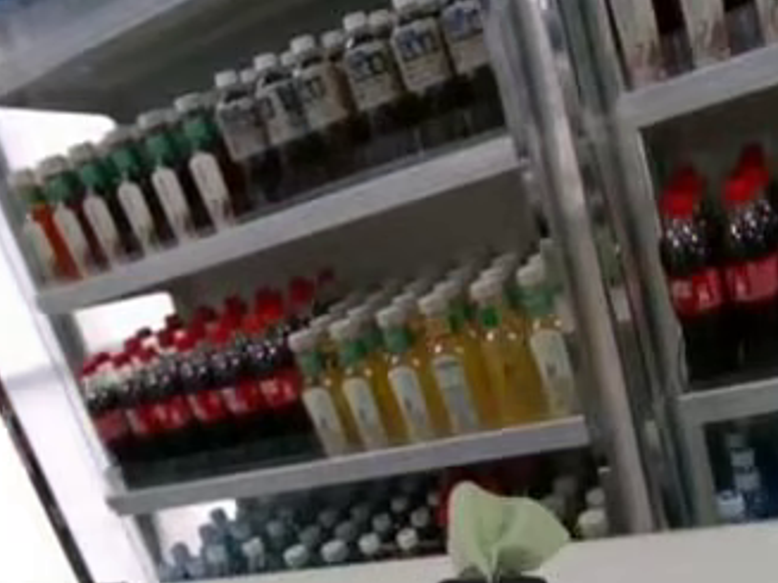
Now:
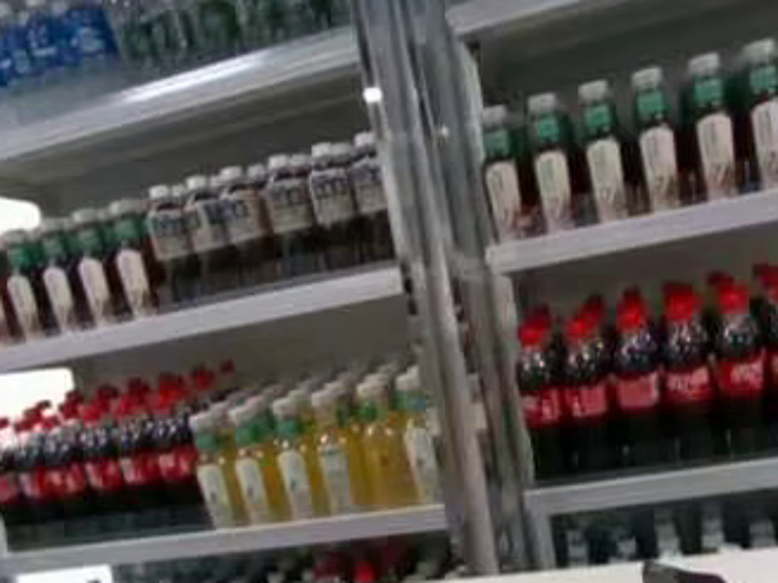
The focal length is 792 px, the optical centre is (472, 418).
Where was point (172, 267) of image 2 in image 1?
[250, 167]
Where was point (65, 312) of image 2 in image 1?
[145, 232]
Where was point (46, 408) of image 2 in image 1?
[146, 337]
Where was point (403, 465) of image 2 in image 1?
[531, 373]
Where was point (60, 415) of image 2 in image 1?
[158, 344]
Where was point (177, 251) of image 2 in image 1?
[252, 147]
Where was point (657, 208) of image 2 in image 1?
out of view
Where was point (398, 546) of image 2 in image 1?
[532, 464]
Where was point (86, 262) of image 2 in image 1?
[159, 173]
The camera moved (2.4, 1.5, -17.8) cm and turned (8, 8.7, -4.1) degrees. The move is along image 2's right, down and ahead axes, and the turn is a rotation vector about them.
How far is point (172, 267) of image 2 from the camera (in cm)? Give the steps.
In image 1: (250, 167)
Lens distortion: small
Without the rotation = (250, 167) rotated by (-8, -8.7, 4.1) degrees = (140, 255)
Disparity in x = 140 - 172 = -32 px
Pixels from centre = 140 - 472 = -332 px
Depth = (focal length × move right - pixels from centre × move ahead) / disparity = (792 × 2.4 - (-332) × (-17.8)) / (-32) = (1900.8 - 5909.6) / (-32) = -4008.8 / (-32) = 125.3 cm
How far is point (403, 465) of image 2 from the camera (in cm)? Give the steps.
In image 1: (531, 373)
Lens distortion: small
Without the rotation = (531, 373) rotated by (-8, -8.7, 4.1) degrees = (410, 484)
Disparity in y = 484 - 465 = 19 px
Pixels from centre = 484 - 418 = 66 px
Depth = (focal length × move down - pixels from centre × move ahead) / disparity = (792 × 1.5 - 66 × (-17.8)) / 19 = (1188 - (-1174.8)) / 19 = 2362.8 / 19 = 124.4 cm
